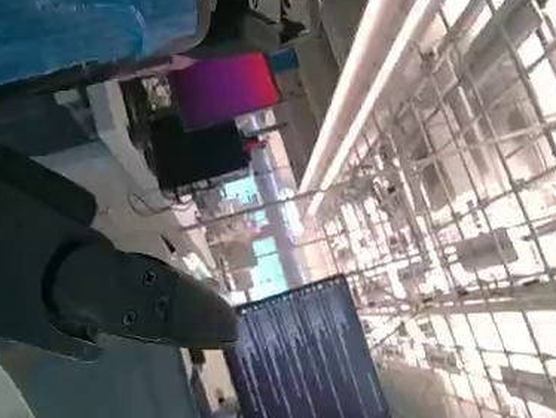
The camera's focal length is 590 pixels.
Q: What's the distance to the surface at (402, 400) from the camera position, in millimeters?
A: around 5822 mm
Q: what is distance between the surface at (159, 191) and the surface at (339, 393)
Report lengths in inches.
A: around 41.9 in
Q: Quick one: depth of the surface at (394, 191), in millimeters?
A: around 5630 mm
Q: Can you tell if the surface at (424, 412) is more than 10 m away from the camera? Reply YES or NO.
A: NO
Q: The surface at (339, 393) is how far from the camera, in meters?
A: around 1.583 m
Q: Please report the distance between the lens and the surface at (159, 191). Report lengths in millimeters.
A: around 2247 mm
